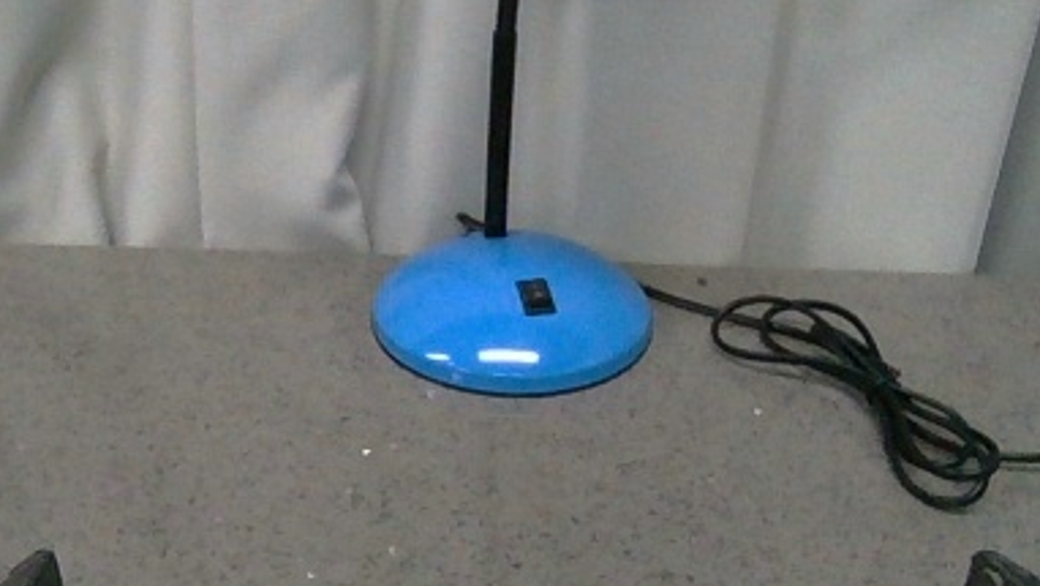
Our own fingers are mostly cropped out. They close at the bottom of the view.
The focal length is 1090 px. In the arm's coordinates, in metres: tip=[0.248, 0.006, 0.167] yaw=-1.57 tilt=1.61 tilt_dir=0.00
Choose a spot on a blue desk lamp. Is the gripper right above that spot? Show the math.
Blue desk lamp: at (510, 320)
Spot straight below the gripper: below the picture
Gap right in the picture ≈ 0.040 m
Gap up in the picture ≈ 0.397 m
Picture right, in the arm's axes = (cos(yaw), sin(yaw)) = (cos(-1.57), sin(-1.57)) = (0.001, -1.000)
Picture up, in the arm's axes = (-sin(yaw), cos(yaw)) = (1.000, 0.001)
Move = gap right · picture right + gap up · picture up = 0.040 · (0.001, -1.000) + 0.397 · (1.000, 0.001) = (0.397, -0.040) m
Goal = tip + move = (0.248, 0.006) + (0.397, -0.040) = (0.645, -0.034) m
Distance to move = √(0.397² + (-0.040)²) = 0.399 m
Lined up (within 0.02 m)? 0.399 ≥ 0.02, so no
